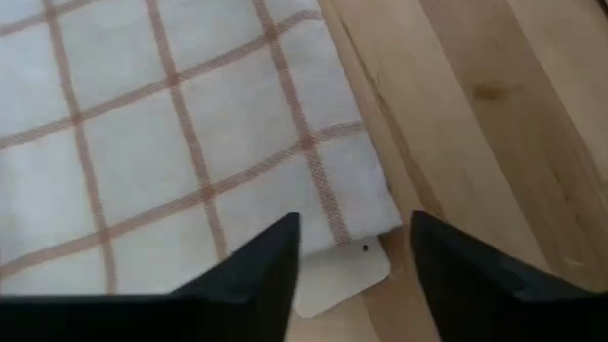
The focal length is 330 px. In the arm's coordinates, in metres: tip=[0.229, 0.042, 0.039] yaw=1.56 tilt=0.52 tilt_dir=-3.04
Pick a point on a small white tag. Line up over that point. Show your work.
Small white tag: at (343, 283)
Where the gripper would land: (356, 225)
Offset right in the picture ~ -0.007 m
Offset up in the picture ~ -0.026 m
Picture right, in the arm's axes = (cos(yaw), sin(yaw)) = (cos(1.56), sin(1.56)) = (0.011, 1.000)
Picture up, in the arm's axes = (-sin(yaw), cos(yaw)) = (-1.000, 0.011)
Move = offset right * picture right + offset up * picture up = -0.007 * (0.011, 1.000) + (-0.026) * (-1.000, 0.011) = (0.026, -0.007) m
Goal = tip + move = (0.229, 0.042) + (0.026, -0.007) = (0.255, 0.035) m
Length of the move = sqrt(0.026**2 + (-0.007)**2) = 0.027 m
Lined up before the move (within 0.02 m)? 0.027 >= 0.02, so no
